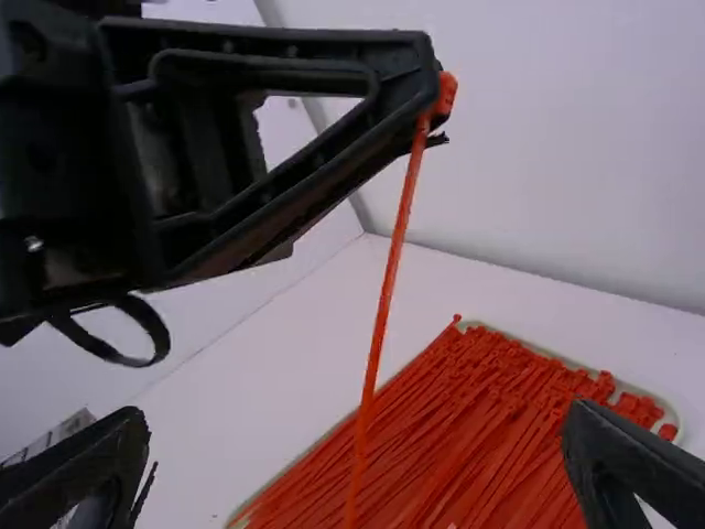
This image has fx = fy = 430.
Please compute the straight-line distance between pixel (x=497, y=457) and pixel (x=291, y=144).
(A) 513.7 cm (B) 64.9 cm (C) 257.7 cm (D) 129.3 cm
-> B
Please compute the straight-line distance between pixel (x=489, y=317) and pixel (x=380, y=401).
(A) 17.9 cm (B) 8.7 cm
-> A
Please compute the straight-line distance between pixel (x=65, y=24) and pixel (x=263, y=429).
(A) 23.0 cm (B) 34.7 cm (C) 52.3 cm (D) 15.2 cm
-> C
